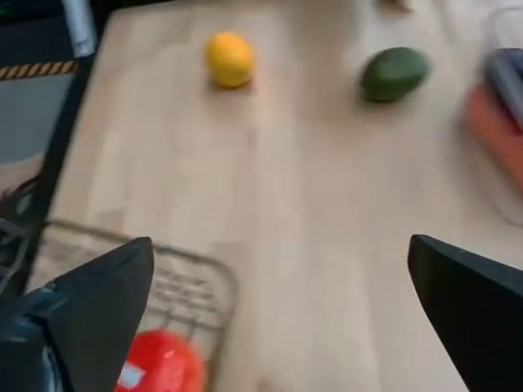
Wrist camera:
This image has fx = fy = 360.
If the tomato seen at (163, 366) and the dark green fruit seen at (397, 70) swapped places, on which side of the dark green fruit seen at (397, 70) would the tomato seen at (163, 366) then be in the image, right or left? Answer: right
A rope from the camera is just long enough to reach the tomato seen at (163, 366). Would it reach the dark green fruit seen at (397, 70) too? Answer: no
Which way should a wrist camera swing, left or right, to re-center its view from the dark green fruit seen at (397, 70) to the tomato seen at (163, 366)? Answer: left
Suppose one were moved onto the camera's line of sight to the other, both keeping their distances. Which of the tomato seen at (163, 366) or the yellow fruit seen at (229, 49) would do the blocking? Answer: the tomato
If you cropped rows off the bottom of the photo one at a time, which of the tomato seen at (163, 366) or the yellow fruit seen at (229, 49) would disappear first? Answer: the tomato
